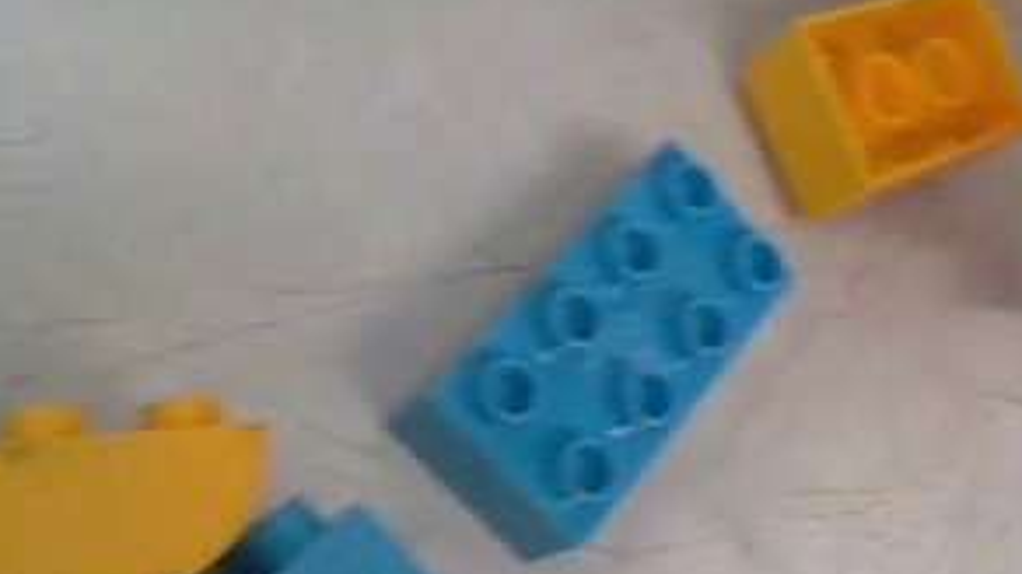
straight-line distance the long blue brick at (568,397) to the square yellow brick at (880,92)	93 millimeters
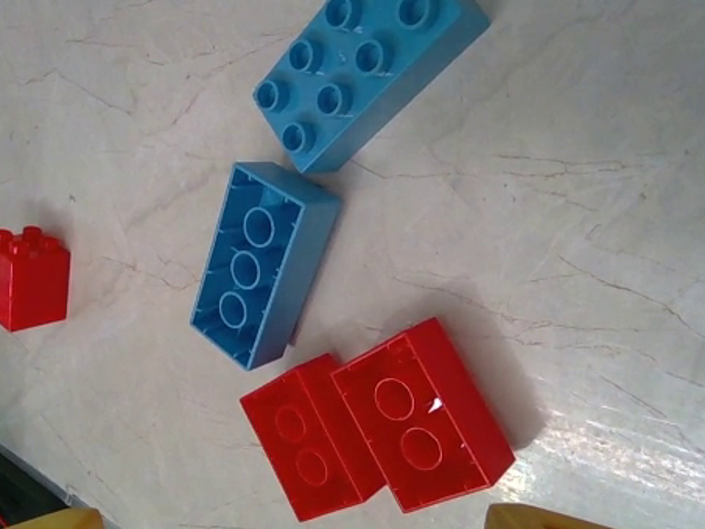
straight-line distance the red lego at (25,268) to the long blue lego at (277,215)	157 millimeters
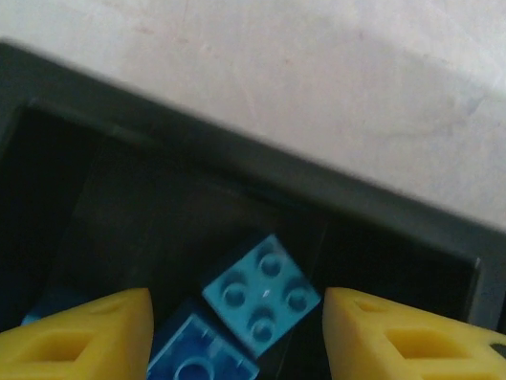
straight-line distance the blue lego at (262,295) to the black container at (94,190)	74 millimeters
